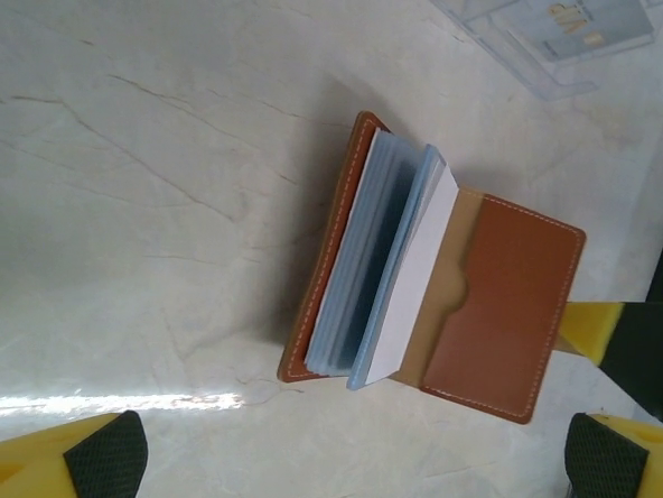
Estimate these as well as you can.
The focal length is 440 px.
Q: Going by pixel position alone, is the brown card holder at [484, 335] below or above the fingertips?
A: Above.
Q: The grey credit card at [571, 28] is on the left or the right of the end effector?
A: Right.
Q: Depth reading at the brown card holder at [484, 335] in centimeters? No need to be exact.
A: Approx. 22 centimetres.
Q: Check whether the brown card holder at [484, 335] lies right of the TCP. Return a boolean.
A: True
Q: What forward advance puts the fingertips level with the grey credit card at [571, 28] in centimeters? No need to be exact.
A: Approx. 19 centimetres.
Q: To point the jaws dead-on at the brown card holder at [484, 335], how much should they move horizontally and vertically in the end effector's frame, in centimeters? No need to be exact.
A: Right: 6 centimetres, then down: 5 centimetres.
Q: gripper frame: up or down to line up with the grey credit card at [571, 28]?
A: Up.
